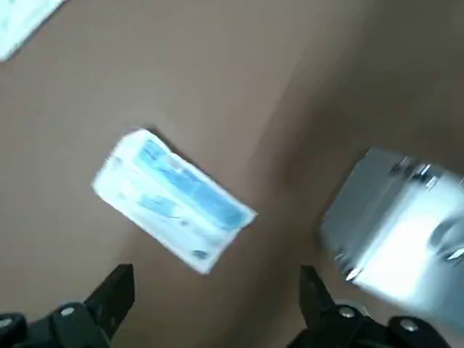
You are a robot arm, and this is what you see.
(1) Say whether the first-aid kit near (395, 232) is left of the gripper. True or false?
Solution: False
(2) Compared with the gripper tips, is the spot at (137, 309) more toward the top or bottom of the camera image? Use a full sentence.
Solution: The spot at (137, 309) is closer to the bottom edge than the gripper tips.
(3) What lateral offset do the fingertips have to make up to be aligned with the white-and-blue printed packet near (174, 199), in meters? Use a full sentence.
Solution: Taken left-right from the claw, the white-and-blue printed packet near (174, 199) is located 0.094 m to the left.
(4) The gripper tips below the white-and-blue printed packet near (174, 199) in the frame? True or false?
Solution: True.
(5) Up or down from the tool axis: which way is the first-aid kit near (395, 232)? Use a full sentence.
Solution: In the gripper's frame, pointing straight at the first-aid kit near (395, 232) requires the gripper to move down.
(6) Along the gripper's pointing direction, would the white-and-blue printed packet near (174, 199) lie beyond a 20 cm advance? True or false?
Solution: True
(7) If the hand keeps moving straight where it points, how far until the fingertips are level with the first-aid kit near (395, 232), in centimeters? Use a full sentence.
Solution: Depth-wise, along the approach, the first-aid kit near (395, 232) lies in front of the fingers by 15.6 cm.
